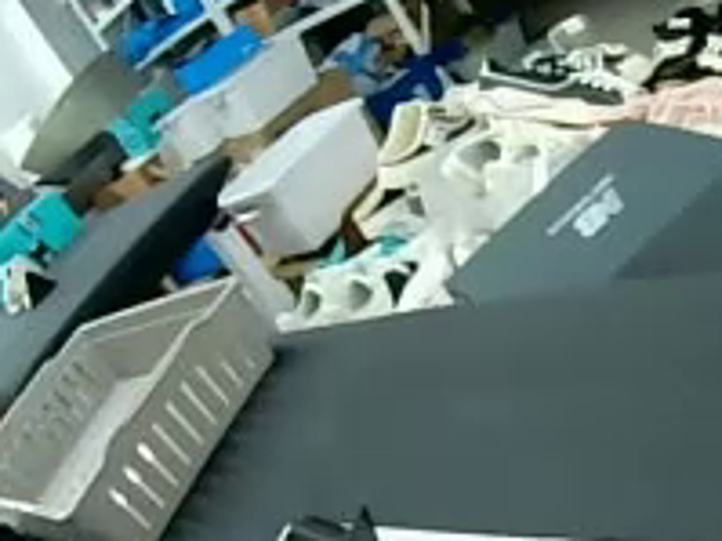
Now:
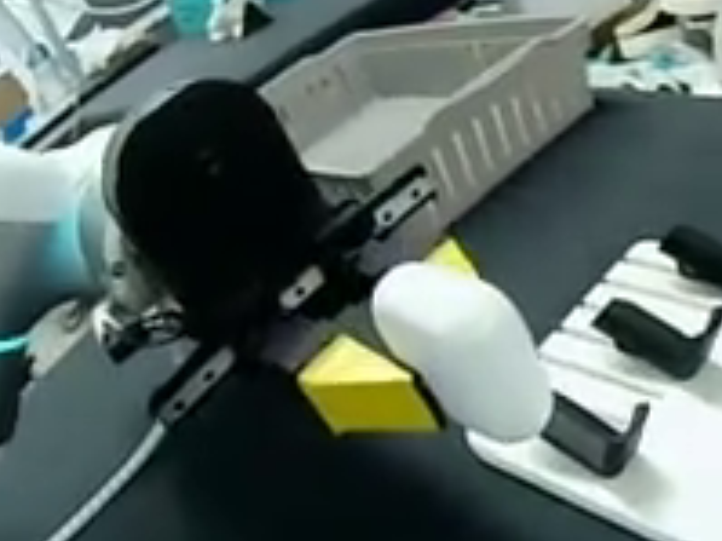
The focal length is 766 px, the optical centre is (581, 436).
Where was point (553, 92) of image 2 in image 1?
[226, 365]
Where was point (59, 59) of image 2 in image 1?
out of view
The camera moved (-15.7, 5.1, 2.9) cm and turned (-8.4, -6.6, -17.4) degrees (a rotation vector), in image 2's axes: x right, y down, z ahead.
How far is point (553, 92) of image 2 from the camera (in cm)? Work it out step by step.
Match in image 1: (226, 365)
Lens distortion: too large to triangulate
Estimated depth ~ 55.0 cm
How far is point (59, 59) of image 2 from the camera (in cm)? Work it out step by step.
Match in image 1: out of view, so can't triangulate
Estimated depth ~ 223.9 cm
